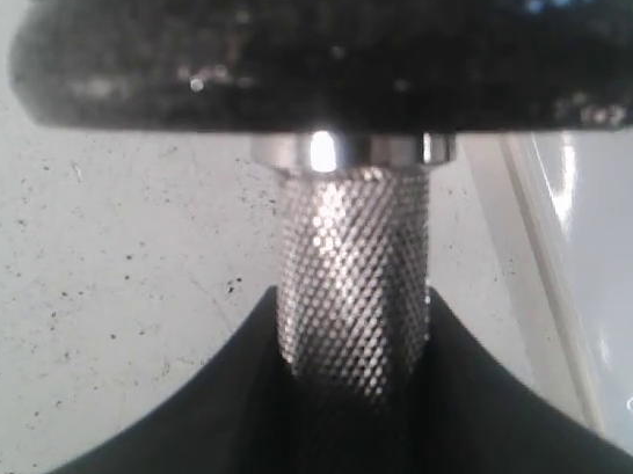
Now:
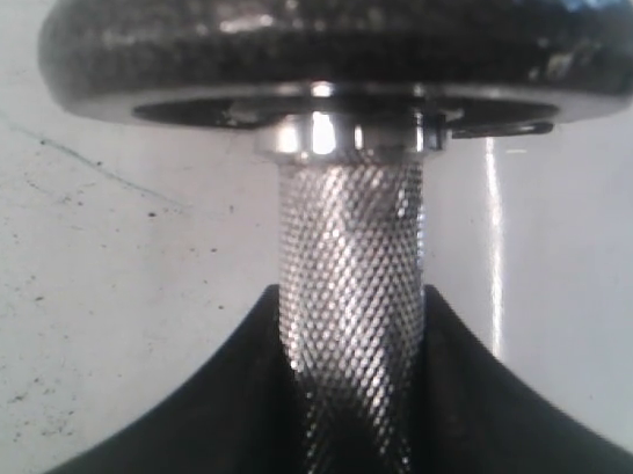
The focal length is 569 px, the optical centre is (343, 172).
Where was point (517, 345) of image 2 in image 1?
[610, 142]
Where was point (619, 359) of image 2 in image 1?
out of view
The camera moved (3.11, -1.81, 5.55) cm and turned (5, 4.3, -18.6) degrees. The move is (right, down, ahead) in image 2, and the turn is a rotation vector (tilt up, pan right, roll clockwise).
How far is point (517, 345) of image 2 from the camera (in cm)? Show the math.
Same point in image 1: (610, 142)
Lens distortion: small
With the camera's turn undone = (610, 142) rotated by (-5, -4.3, 18.6) degrees = (549, 269)
Parallax in y = 269 − 345 = -76 px
Pixels from centre = 269 − 172 = 97 px
Depth = (focal length × move down − pixels from centre × move ahead) / parallax = (569 × (-1.81) − 97 × 5.55) / (-76) = (-1029.89 − 538.35) / (-76) = -1568.24 / (-76) = 20.6 cm
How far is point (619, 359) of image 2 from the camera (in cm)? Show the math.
Same point in image 1: out of view, so can't triangulate
Estimated depth ≈ 24.7 cm
